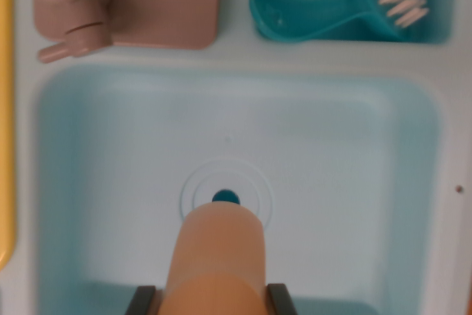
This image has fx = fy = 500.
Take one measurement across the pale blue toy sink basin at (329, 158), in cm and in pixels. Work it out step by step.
True size ≈ 20.3 cm
Edges: (40, 194), (432, 196)
Size in pixels = √((432 - 40)² + (196 - 194)²) = 392 px
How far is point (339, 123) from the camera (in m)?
0.304
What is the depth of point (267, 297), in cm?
13.6
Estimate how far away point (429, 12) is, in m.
0.257
